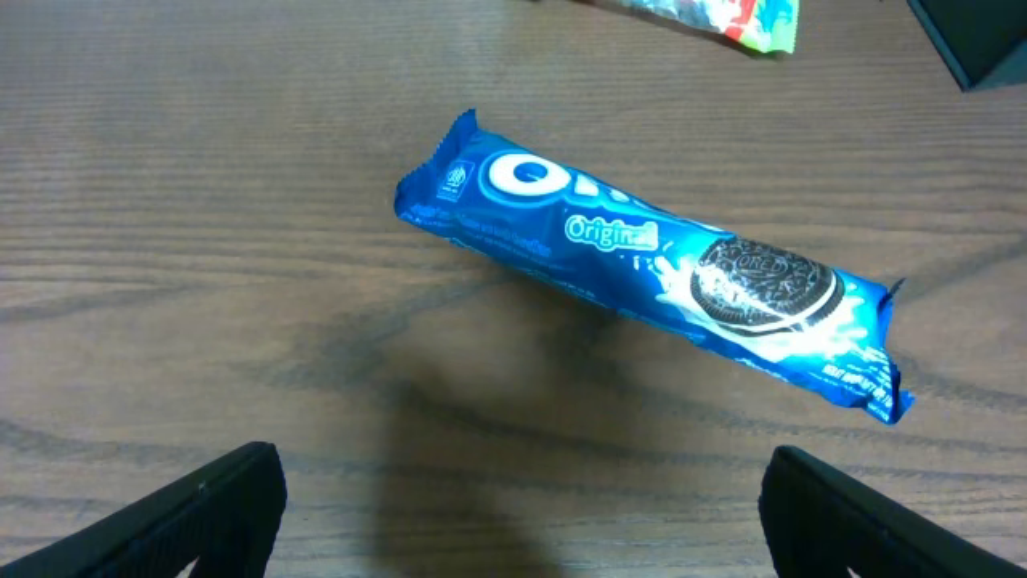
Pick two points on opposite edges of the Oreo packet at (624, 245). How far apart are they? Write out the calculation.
True span ≈ 17.1 cm
Edges: (427, 162), (889, 358)
Span in pixels = √((889 − 427)² + (358 − 162)²) = 502 px
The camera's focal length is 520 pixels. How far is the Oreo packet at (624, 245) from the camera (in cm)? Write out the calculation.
Depth = focal length × true span / span in pixels = 520 × 17.1 / 502 = 17.7 cm
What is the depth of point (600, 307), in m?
0.211
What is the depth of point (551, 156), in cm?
23.8
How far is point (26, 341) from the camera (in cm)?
20.9
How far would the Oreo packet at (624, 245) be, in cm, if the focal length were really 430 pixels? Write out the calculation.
Depth = focal length × true span / span in pixels = 430 × 17.1 / 502 = 14.6 cm
